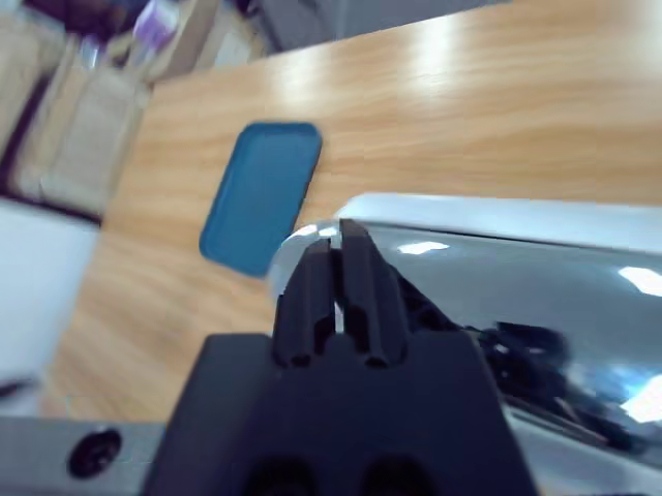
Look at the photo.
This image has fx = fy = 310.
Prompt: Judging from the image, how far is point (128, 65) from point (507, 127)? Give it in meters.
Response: approximately 1.266 meters

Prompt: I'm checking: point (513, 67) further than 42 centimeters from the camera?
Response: no

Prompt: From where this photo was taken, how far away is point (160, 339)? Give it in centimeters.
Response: approximately 48.9 centimeters

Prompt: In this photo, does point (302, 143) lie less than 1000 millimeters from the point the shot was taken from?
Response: yes

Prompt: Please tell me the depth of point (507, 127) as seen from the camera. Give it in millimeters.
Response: approximately 302 millimeters

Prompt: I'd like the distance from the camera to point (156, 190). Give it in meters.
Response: approximately 0.587 meters

